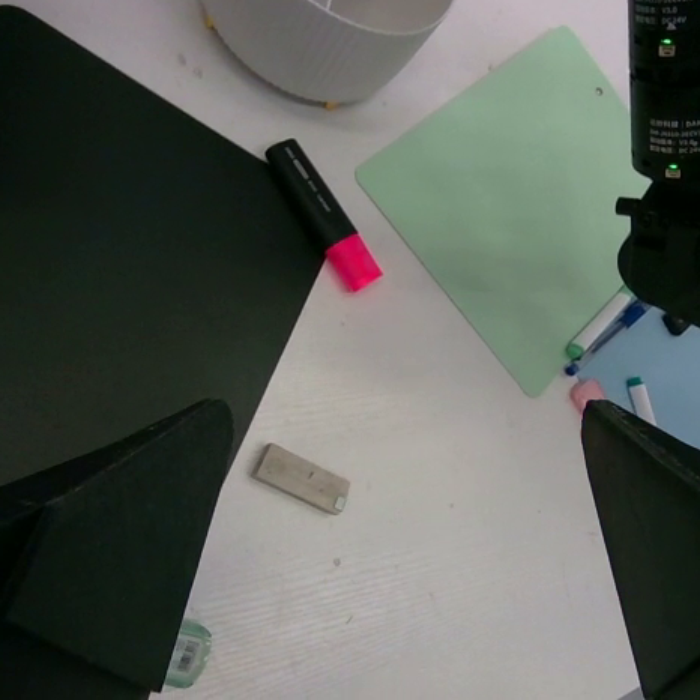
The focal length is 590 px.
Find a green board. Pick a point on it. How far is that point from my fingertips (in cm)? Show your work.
Where the fingertips would meet: pixel (404, 411), depth ≈ 14.9 cm
Green board: pixel (502, 188), depth ≈ 47.4 cm
Forward = object depth − fingertip depth = 47.4 − 14.9 = 32.5 cm
Right of the fingertips ≈ 6.6 cm
Down from the fingertips ≈ -14.5 cm
Total distance = √(forward² + right² + down²) = √(32.5² + 6.6² + (-14.5)²) = 36.2 cm
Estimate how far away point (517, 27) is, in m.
0.532
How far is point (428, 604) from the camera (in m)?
0.363
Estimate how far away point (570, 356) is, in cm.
47.0
